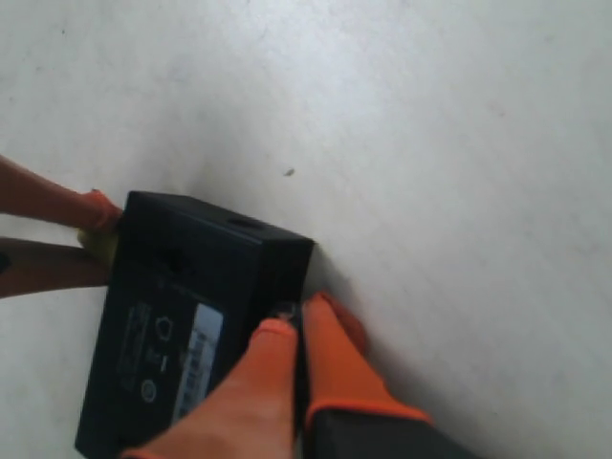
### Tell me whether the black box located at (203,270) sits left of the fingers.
Yes.

